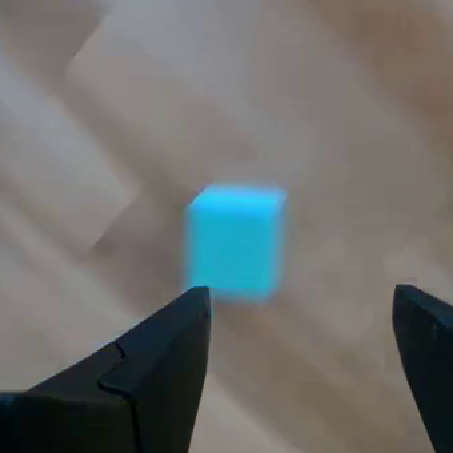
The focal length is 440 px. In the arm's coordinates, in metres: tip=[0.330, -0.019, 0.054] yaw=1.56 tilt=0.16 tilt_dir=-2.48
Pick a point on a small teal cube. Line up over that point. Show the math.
Small teal cube: pixel (235, 240)
Where the gripper would land: (310, 239)
Gap right in the image ≈ -0.025 m
Gap up in the image ≈ 0.007 m
Image right, in the arm's axes = (cos(yaw), sin(yaw)) = (cos(1.56), sin(1.56)) = (0.011, 1.000)
Image up, in the arm's axes = (-sin(yaw), cos(yaw)) = (-1.000, 0.011)
Move = gap right · image right + gap up · image up = -0.025 · (0.011, 1.000) + 0.007 · (-1.000, 0.011) = (-0.007, -0.025) m
New position = tip + move = (0.330, -0.019) + (-0.007, -0.025) = (0.323, -0.044) m
Distance to move = √((-0.007)² + (-0.025)²) = 0.026 m
Lined up to begin with (within 0.02 m)? 0.026 ≥ 0.02, so no
